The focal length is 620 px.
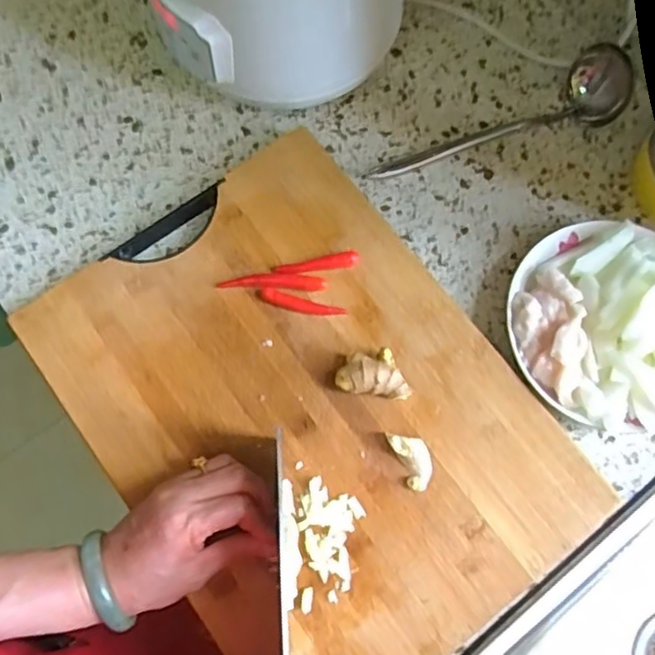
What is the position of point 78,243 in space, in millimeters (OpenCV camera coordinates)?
(-214, -72, 537)

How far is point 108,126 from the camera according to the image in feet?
1.858

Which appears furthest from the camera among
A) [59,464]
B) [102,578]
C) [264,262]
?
[59,464]

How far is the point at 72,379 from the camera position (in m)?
0.485

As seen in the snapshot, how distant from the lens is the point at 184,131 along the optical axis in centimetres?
56.8

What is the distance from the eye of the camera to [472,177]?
0.554 metres

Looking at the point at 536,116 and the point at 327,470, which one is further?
the point at 536,116

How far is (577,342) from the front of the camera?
470mm

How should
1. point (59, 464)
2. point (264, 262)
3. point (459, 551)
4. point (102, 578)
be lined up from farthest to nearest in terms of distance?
point (59, 464) → point (264, 262) → point (459, 551) → point (102, 578)

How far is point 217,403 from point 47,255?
207 millimetres

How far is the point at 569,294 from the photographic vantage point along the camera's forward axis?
1.576 ft

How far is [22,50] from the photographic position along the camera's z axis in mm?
588

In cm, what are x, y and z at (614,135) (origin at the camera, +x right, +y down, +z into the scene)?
(26.1, -17.4, 56.5)

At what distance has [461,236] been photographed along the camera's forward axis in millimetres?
541

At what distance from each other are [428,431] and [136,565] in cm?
22.2

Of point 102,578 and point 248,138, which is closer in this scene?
point 102,578

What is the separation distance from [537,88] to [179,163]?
13.27 inches

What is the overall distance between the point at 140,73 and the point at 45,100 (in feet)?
0.295

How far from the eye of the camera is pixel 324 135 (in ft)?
1.858

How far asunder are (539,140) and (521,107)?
3.7 cm

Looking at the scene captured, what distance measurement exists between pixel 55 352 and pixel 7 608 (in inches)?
7.59

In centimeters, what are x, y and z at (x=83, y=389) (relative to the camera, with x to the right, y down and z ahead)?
(-18.9, 4.8, 48.3)
